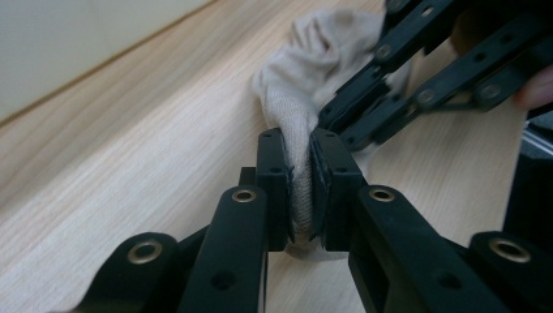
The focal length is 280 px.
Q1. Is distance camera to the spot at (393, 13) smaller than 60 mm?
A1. no

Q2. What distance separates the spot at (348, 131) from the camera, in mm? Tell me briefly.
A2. It's about 126 mm away.

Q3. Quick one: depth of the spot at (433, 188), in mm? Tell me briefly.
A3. The camera is 155 mm from the spot at (433, 188).

